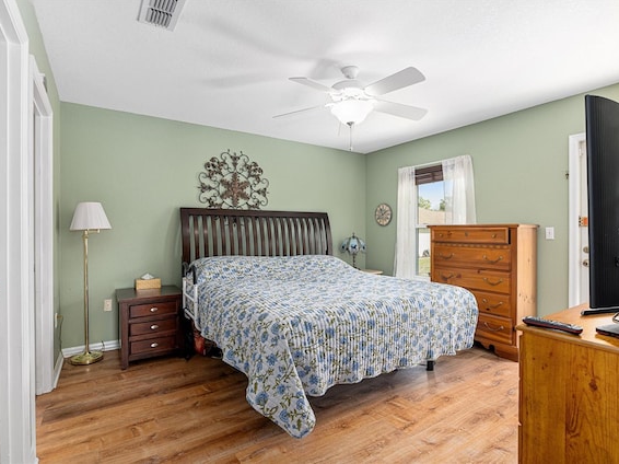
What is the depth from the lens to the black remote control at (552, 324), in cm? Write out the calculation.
Opposite edges: (522, 319), (582, 331)
Actual span parallel to the image plane: about 19.9 cm
Span in pixels = sqrt((582 - 522)^2 + (331 - 319)^2) = 61 px
Focal length: about 360 px
Depth = focal length * actual span / span in pixels = 360 * 19.9 / 61 = 117.4 cm
